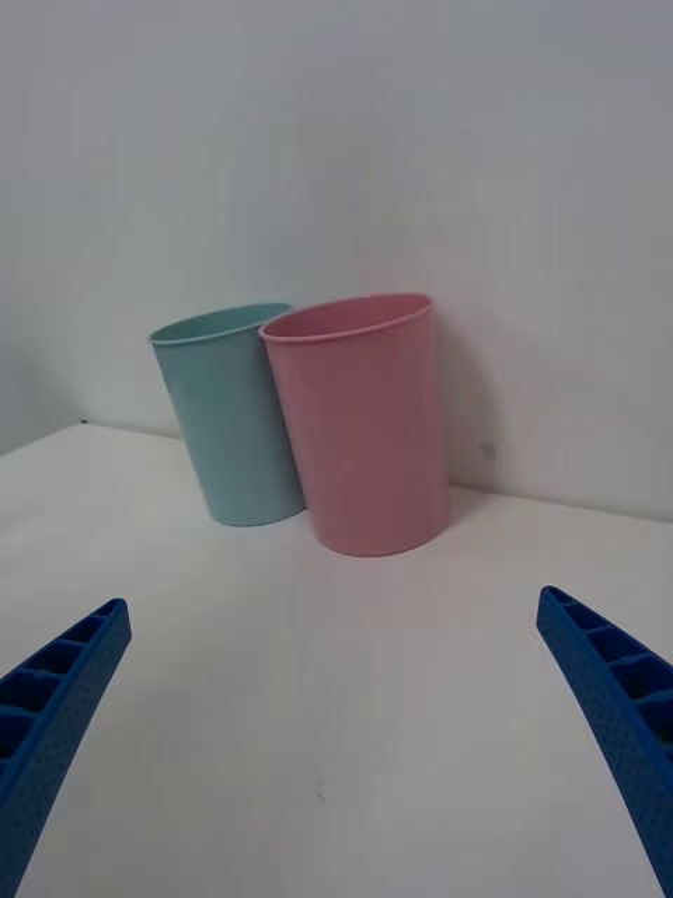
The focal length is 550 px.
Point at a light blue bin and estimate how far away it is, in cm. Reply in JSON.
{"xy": [232, 416], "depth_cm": 57.0}
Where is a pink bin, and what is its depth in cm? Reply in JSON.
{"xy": [365, 421], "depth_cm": 47.6}
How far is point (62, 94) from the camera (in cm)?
75.5
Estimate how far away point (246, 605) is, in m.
0.51
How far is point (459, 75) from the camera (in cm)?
44.8
